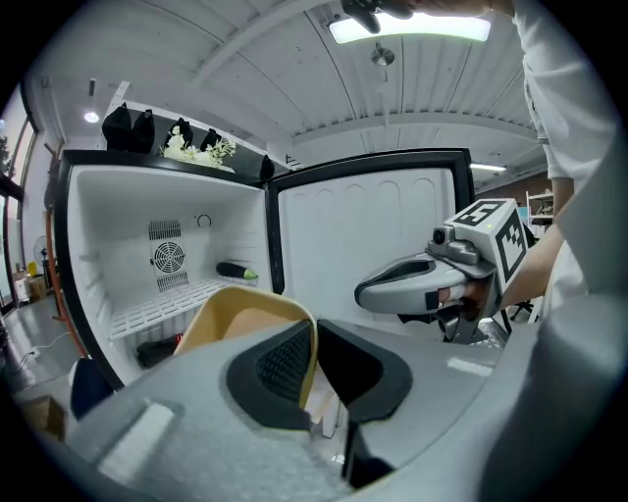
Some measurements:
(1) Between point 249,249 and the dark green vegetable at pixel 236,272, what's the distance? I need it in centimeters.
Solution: 7.7 centimeters or so.
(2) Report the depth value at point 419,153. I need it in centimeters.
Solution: Roughly 17.8 centimeters.
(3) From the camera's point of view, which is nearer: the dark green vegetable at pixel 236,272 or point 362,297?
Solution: Point 362,297 is closest.
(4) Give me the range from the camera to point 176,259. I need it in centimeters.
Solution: Close to 32.3 centimeters.
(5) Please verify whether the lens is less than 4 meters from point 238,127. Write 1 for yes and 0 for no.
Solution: 1
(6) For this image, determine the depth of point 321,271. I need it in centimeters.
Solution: That's 31.8 centimeters.
